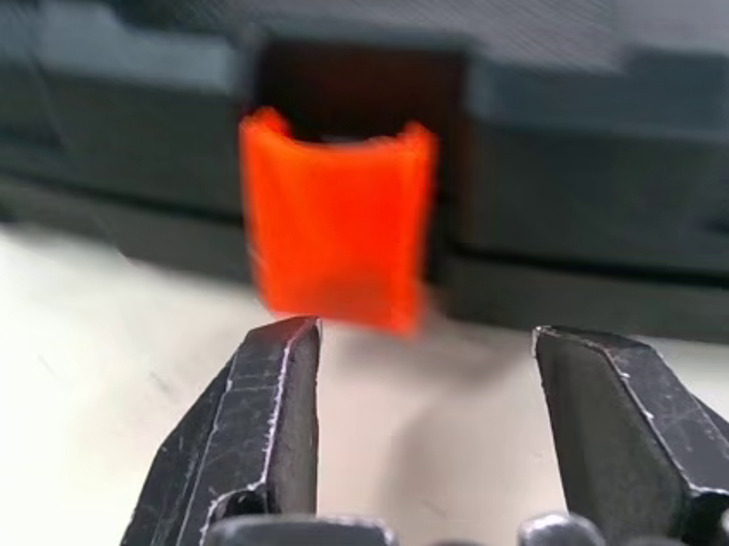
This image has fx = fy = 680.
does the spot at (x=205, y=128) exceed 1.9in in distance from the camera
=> yes
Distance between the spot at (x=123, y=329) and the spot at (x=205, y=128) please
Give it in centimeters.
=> 5.4cm
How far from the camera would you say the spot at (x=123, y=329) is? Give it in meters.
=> 0.146m
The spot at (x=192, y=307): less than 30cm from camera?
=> yes
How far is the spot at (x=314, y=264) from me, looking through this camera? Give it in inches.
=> 4.4in
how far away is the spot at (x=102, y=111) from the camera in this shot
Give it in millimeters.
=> 121mm
